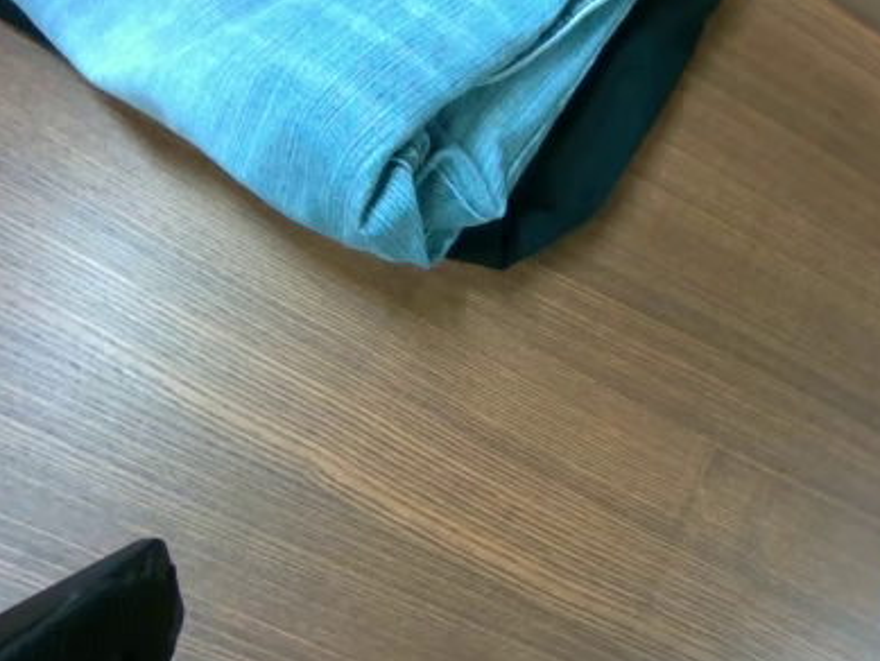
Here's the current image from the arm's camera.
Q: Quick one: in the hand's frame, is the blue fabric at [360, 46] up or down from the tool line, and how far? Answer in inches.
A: The TCP, moving up or down in gripper coordinates to center on the blue fabric at [360, 46], needs to go 1.8 in up.
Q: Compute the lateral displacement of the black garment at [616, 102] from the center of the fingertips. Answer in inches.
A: The side offset from the fingertips to the black garment at [616, 102] works out to 1.4 in to the right.
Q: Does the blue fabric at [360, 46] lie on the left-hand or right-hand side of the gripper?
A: The blue fabric at [360, 46] is positioned to the gripper's left.
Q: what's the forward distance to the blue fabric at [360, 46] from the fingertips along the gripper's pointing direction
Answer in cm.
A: Moving straight along its axis, the tool tip reaches the level of the blue fabric at [360, 46] after 19.6 cm.
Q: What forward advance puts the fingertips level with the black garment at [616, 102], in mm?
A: To be level with the black garment at [616, 102], the gripper must still advance 280 mm.
